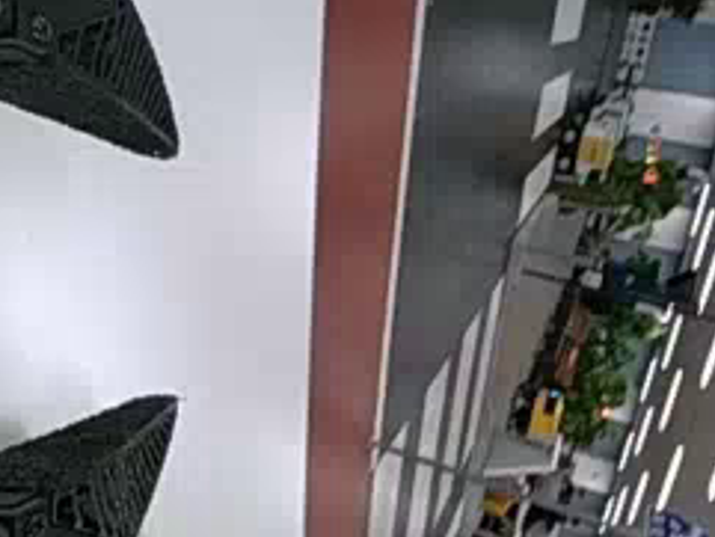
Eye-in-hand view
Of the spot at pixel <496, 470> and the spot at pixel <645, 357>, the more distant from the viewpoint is the spot at pixel <645, 357>.
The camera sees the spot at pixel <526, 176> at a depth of 21.5 feet.
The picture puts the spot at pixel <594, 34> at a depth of 28.0 feet.
